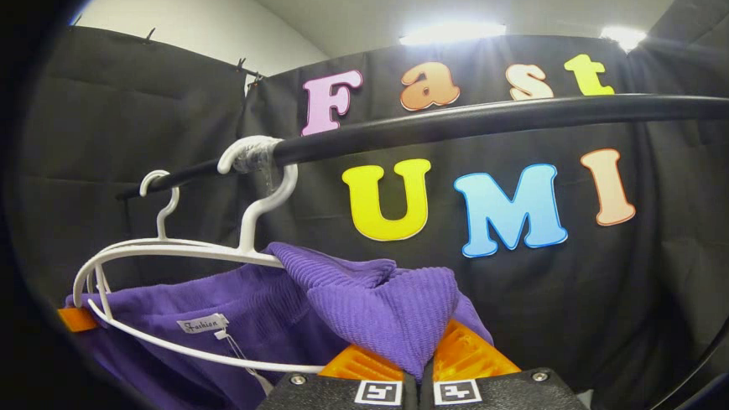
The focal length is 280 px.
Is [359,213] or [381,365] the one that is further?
[359,213]

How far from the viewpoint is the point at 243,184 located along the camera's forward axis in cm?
121.0

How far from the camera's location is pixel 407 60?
111.3cm

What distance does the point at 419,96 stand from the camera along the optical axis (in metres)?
1.064

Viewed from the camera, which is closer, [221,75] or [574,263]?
[574,263]

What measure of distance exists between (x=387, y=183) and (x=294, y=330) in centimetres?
88.5

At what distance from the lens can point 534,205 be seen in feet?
2.688

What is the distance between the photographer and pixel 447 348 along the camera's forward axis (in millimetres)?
102

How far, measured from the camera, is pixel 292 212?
3.706 ft

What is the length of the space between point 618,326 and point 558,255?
20.67 inches

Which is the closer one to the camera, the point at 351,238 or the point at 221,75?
the point at 351,238

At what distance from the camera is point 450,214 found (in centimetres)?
93.5

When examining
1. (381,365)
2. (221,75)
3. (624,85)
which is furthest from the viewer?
(221,75)

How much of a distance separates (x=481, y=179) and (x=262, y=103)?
123.2 cm

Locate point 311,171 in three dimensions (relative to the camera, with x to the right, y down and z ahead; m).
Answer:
(-0.234, -0.160, 1.151)

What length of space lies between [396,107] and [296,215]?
2.212 feet

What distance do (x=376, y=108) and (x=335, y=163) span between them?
0.334m

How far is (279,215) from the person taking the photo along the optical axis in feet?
3.730

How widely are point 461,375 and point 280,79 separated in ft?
5.329

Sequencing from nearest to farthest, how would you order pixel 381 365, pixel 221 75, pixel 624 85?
pixel 381 365
pixel 624 85
pixel 221 75

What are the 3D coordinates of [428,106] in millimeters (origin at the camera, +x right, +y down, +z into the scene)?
(258, -470, 1041)

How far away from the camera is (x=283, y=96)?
1307mm

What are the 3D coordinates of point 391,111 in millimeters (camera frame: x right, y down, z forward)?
(105, -460, 1097)
